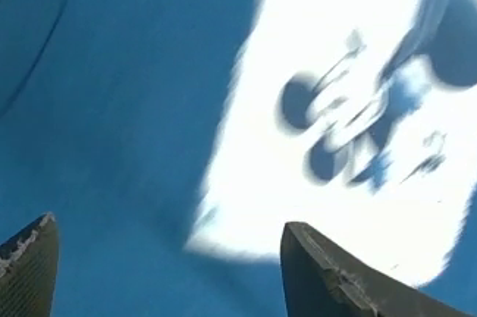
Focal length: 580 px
- Does the hand's line of travel pass the navy t-shirt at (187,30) at a distance of 37 millimeters or less? Write 1 for yes and 0 for no.
= 1
- What's the camera depth reading for the navy t-shirt? Measure in mm.
= 237
